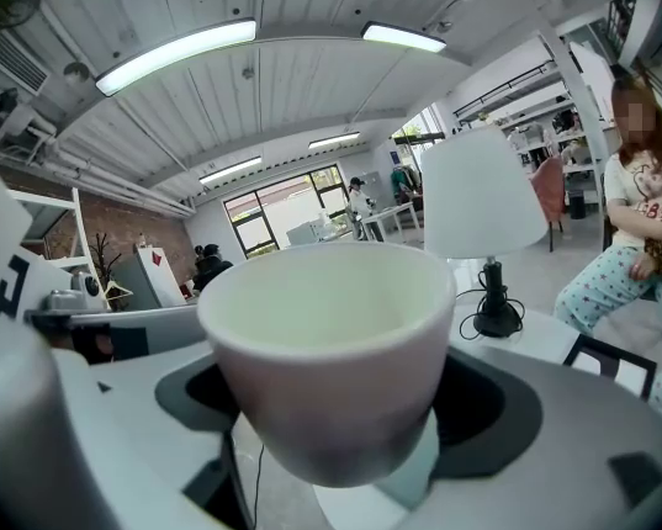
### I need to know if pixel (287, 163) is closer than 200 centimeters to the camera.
Nope

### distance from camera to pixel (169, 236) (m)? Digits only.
3.090

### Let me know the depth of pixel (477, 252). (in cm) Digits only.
20.5

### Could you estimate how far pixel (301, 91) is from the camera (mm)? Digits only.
1970

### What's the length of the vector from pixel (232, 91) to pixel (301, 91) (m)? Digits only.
0.976

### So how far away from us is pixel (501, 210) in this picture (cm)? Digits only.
17.9

